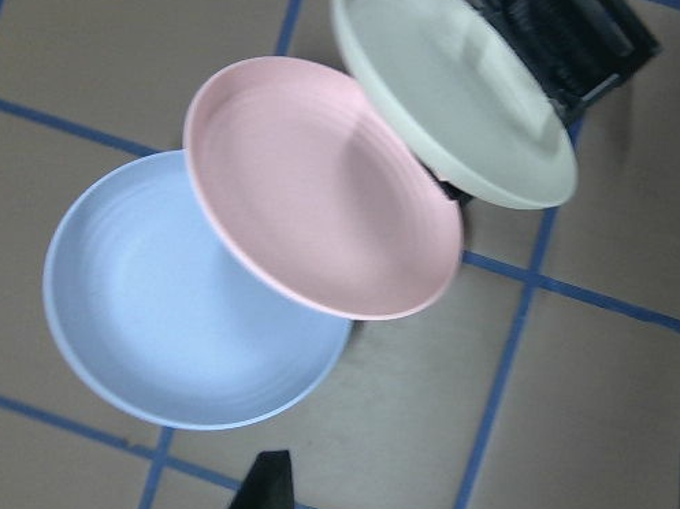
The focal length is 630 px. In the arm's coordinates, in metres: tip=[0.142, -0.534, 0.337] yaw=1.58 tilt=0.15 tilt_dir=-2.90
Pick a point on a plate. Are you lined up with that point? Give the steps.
Plate: at (170, 330)
Spot straight below the gripper: (468, 317)
Gap right in the picture ~ -0.219 m
Gap up in the picture ~ 0.000 m
Picture right, in the arm's axes = (cos(yaw), sin(yaw)) = (cos(1.58), sin(1.58)) = (-0.009, 1.000)
Picture up, in the arm's axes = (-sin(yaw), cos(yaw)) = (-1.000, -0.009)
Move = gap right * picture right + gap up * picture up = -0.219 * (-0.009, 1.000) + 0.000 * (-1.000, -0.009) = (0.002, -0.219) m
Target = tip + move = (0.142, -0.534) + (0.002, -0.219) = (0.144, -0.753) m
Length of the move = sqrt(0.002**2 + (-0.219)**2) = 0.219 m
Lined up (within 0.02 m)? 0.219 >= 0.02, so no
